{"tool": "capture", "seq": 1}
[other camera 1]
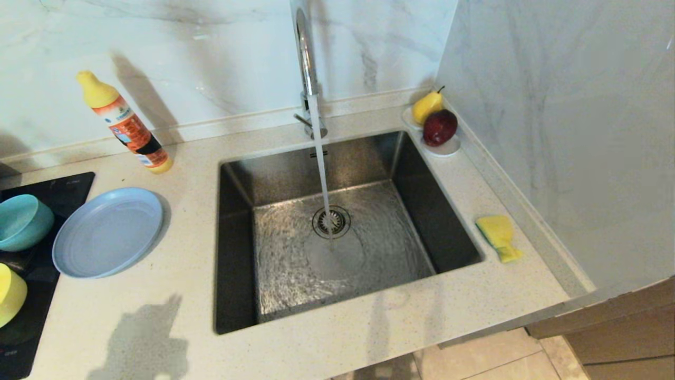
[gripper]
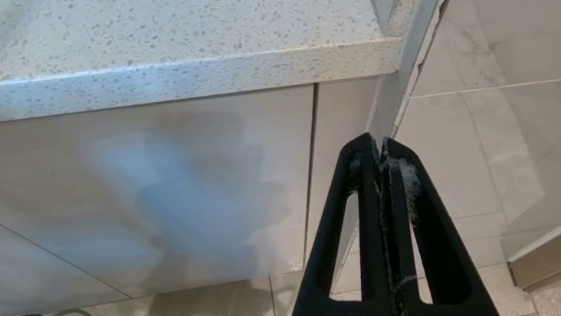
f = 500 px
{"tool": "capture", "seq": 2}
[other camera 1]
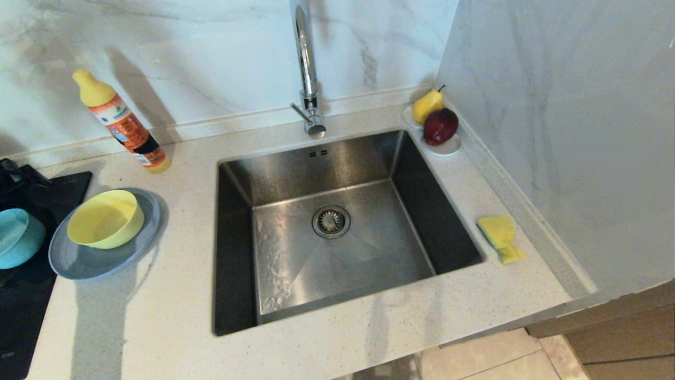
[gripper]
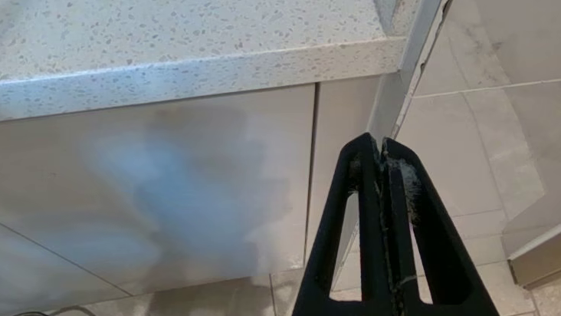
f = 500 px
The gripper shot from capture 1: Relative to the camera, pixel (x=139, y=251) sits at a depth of 71 centimetres.
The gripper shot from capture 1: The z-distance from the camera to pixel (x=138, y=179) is 49 centimetres.
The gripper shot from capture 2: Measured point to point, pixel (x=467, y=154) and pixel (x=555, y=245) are 41 centimetres apart.
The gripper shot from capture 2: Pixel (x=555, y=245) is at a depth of 73 centimetres.
